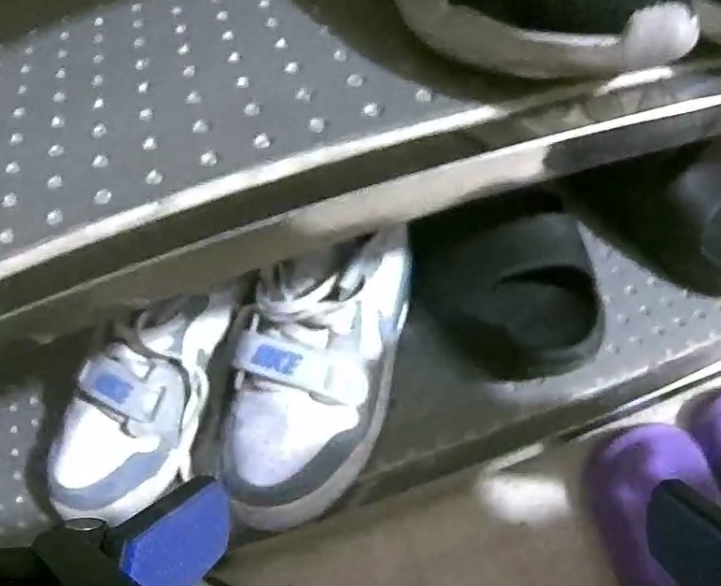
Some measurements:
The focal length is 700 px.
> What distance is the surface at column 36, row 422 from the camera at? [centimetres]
The depth is 48.1 cm.
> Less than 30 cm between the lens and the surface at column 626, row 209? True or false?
false
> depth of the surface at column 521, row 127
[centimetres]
Its depth is about 22.9 cm.
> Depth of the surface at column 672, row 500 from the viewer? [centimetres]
I'd say 11.4 cm.
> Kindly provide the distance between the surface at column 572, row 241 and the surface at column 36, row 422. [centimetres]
About 41.3 cm.
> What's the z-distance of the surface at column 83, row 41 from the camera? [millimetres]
About 303 mm.
